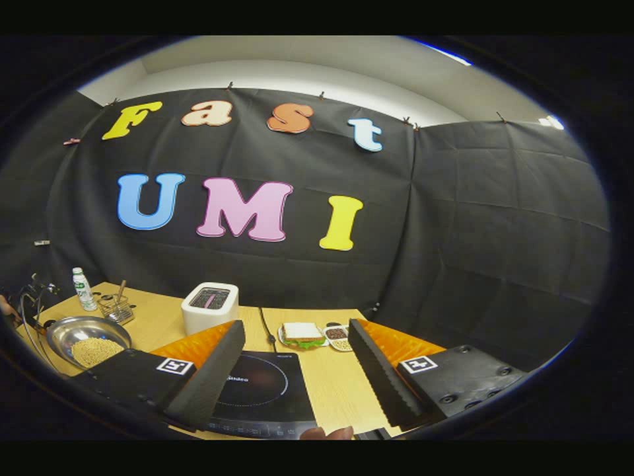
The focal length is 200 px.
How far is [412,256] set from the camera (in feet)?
2.90

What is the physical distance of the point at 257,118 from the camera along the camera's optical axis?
681 mm

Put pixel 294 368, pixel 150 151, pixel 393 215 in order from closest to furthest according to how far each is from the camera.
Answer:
pixel 294 368, pixel 150 151, pixel 393 215

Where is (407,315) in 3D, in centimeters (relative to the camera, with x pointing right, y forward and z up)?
(46.2, 84.3, -41.9)

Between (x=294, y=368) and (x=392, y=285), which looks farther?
(x=392, y=285)

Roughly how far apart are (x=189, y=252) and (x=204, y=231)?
0.394ft

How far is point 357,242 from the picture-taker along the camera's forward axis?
87.8cm

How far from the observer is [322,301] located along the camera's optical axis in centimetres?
87.5

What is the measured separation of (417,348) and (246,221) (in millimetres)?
745

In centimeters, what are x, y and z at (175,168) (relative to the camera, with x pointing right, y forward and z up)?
(-57.6, 62.1, 35.4)

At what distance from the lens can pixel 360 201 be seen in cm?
85.6

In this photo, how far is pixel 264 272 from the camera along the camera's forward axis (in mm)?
781

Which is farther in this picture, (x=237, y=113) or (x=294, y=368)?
(x=237, y=113)

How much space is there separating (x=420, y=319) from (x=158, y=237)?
4.141 ft

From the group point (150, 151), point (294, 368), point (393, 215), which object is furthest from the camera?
point (393, 215)

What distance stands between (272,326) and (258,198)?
20.92 inches

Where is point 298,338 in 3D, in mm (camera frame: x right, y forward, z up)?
(-44, 468, -302)

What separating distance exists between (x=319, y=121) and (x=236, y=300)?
878mm

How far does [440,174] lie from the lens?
78.1 cm

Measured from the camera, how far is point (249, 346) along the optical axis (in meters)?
0.44

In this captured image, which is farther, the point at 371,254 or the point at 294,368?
the point at 371,254

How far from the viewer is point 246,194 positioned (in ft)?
2.37

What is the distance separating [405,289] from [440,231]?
35.7 centimetres
